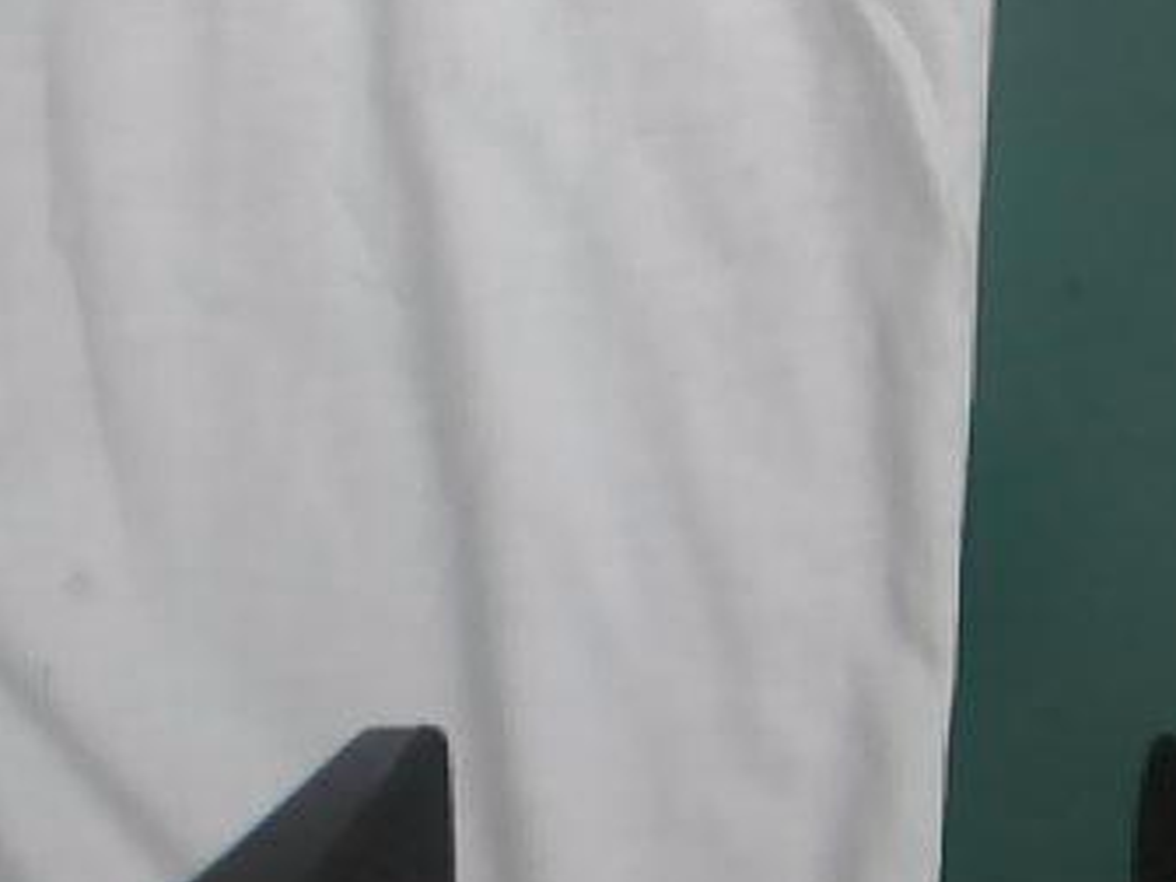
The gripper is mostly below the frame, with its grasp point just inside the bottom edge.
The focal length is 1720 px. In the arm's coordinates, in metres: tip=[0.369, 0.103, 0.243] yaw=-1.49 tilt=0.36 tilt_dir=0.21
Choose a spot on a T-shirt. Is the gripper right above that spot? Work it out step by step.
T-shirt: pixel (327, 134)
Going straight down, the gripper lands at: (827, 593)
Error right in the picture ≈ -0.081 m
Error up in the picture ≈ 0.073 m
Picture right, in the arm's axes = (cos(yaw), sin(yaw)) = (cos(-1.49), sin(-1.49)) = (0.081, -0.997)
Picture up, in the arm's axes = (-sin(yaw), cos(yaw)) = (0.997, 0.081)
Move = error right · picture right + error up · picture up = -0.081 · (0.081, -0.997) + 0.073 · (0.997, 0.081) = (0.066, 0.087) m
Target = tip + move = (0.369, 0.103) + (0.066, 0.087) = (0.435, 0.190) m
Length of the move = √(0.066² + 0.087²) = 0.109 m
Lined up (within 0.02 m)? 0.109 ≥ 0.02, so no
